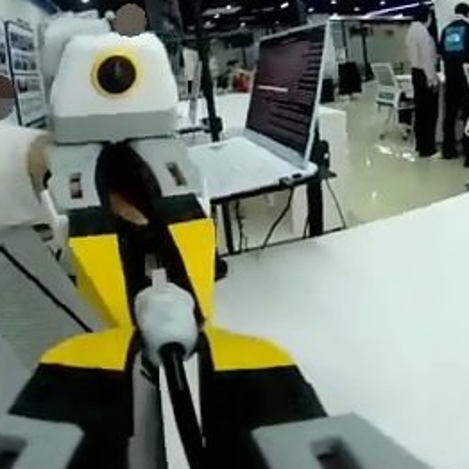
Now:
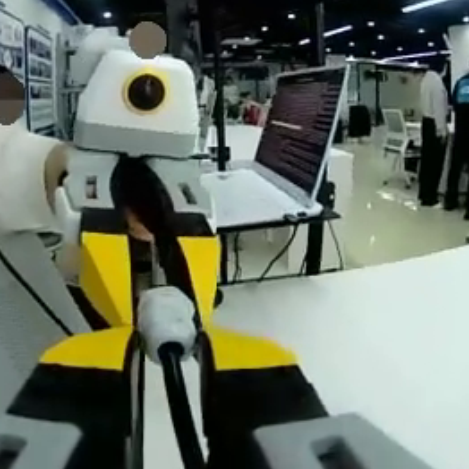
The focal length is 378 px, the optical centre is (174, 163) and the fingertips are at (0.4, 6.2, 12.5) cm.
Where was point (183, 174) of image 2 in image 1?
[170, 153]
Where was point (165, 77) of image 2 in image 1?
[135, 56]
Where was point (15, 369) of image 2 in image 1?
[21, 364]
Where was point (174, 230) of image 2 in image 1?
[163, 217]
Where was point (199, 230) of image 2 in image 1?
[190, 213]
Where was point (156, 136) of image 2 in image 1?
[135, 118]
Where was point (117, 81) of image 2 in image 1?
[85, 67]
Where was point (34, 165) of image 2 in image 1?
[17, 160]
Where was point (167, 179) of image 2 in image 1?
[153, 161]
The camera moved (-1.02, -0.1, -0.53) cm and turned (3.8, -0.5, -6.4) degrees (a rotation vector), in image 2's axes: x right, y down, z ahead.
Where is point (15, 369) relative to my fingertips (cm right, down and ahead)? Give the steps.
Match in image 1: (21, 364)
Lens distortion: too large to triangulate
Estimated depth ≈ 25.1 cm
Right of the camera ≈ -12.7 cm
Down from the camera ≈ 16.6 cm
Offset = (right, down, depth) - fingertips = (-12.7, 16.6, 25.1) - (0.4, 6.2, 12.5) = (-13.1, 10.4, 12.6) cm
Is that point where the fingertips would close? no
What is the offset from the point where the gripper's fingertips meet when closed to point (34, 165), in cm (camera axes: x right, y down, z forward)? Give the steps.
Match in image 1: (17, 160)
Lens distortion: too large to triangulate
Estimated depth ≈ 32.4 cm
Right of the camera ≈ -12.5 cm
Down from the camera ≈ 0.2 cm
Offset = (right, down, depth) - fingertips = (-12.5, 0.2, 32.4) - (0.4, 6.2, 12.5) = (-12.9, -6.0, 19.9) cm
Is that point where the fingertips would close? no
